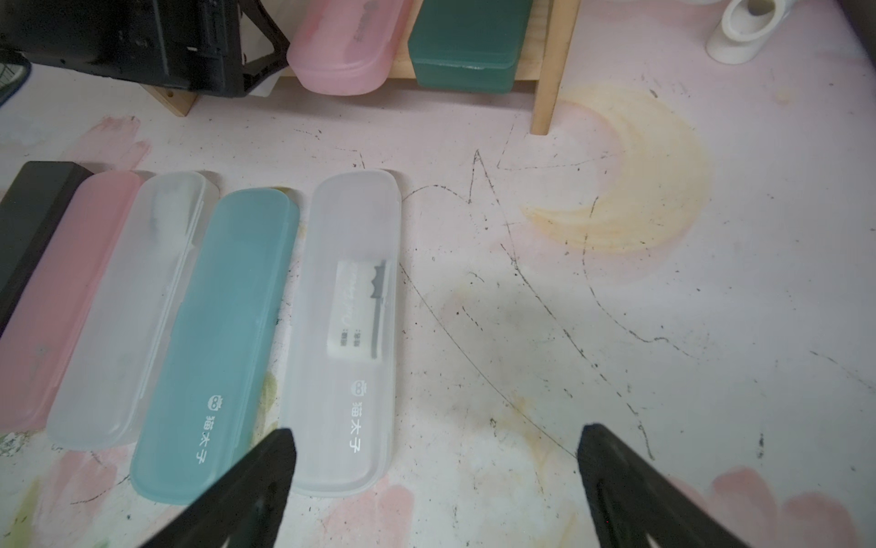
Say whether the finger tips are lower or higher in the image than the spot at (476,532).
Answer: Higher
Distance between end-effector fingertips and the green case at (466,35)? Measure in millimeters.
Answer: About 207 millimeters
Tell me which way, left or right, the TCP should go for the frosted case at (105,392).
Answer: Left
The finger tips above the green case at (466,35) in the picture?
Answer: No
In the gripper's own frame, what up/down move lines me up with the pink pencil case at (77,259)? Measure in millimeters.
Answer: Down by 30 millimeters
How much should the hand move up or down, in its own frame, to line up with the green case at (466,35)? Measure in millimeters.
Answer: Up by 123 millimeters
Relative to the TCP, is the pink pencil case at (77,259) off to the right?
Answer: No
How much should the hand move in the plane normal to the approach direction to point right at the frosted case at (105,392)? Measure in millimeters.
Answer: Left by 247 millimeters, down by 93 millimeters
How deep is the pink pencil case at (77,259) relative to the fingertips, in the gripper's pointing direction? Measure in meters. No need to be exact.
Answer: About 0.18 meters
